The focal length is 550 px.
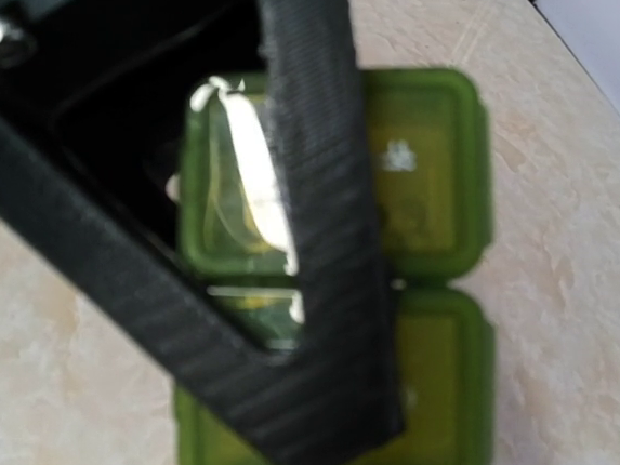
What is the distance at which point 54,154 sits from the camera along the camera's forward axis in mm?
65

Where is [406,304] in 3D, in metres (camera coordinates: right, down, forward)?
(0.012, 0.009, 0.069)

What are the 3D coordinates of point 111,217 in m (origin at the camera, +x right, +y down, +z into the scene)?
(-0.023, -0.002, 0.063)

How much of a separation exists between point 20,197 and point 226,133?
2.7cm

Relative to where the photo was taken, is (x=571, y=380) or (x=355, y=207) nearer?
(x=355, y=207)

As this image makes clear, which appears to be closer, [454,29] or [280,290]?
[280,290]

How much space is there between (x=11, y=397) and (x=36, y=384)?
0.012 m

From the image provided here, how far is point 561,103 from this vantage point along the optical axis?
50.3 cm

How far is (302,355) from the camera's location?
6.2 centimetres

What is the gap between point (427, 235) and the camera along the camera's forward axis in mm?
68

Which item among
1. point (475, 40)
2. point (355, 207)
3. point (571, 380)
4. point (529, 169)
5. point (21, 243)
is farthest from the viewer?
point (475, 40)

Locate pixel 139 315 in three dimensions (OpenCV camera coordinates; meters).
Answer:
(-0.020, 0.010, 0.063)

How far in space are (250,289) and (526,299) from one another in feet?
1.006

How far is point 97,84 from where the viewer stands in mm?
69

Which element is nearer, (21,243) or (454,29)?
(21,243)

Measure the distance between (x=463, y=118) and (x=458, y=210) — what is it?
0.011m

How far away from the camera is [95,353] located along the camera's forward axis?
245 mm

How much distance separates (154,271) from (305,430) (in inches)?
1.01

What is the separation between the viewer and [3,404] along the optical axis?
0.218 m

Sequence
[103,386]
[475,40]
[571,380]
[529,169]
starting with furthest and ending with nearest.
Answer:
[475,40]
[529,169]
[571,380]
[103,386]

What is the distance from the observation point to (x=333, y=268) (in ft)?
0.203

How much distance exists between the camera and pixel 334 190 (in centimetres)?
6.2
